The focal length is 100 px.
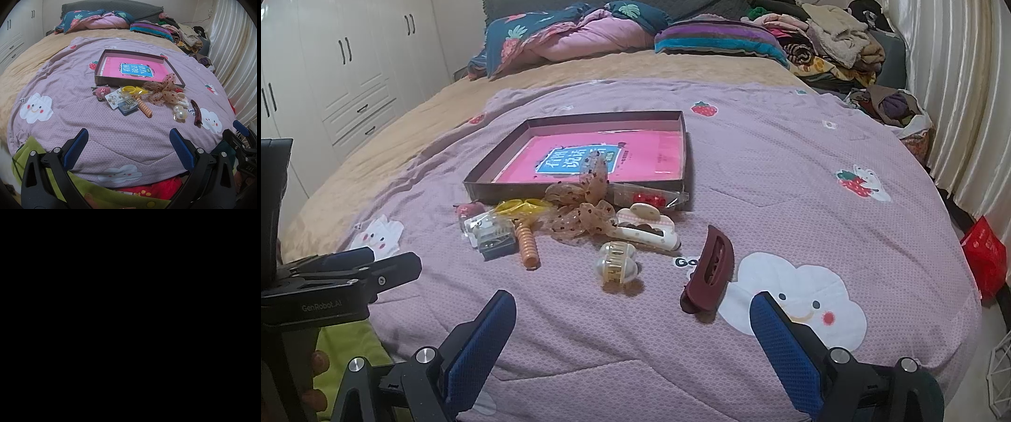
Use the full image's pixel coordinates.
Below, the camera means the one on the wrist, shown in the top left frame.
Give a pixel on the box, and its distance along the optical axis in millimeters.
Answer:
(103, 80), 271 millimeters

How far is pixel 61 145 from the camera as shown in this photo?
163mm

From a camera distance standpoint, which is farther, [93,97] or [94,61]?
[94,61]

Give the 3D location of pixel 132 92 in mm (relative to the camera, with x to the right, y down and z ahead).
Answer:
(12, -25, 250)

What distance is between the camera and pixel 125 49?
0.504 metres

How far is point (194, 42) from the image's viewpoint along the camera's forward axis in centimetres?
125.3

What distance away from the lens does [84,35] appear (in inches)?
30.15

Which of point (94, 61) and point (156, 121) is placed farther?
point (94, 61)

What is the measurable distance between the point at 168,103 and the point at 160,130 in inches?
3.97

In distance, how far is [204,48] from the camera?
128.9cm

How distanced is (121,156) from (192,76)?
0.511 metres

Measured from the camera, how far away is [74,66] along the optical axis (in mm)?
345

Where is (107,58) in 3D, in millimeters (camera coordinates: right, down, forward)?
(-93, -202, 414)

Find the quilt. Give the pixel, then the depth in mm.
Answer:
(67,90), 257 mm

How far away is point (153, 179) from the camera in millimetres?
202

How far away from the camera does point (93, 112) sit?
0.748ft

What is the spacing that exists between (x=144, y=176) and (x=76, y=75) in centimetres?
36.8

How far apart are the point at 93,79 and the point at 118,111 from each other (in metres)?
0.149

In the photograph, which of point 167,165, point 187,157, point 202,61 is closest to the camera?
point 187,157
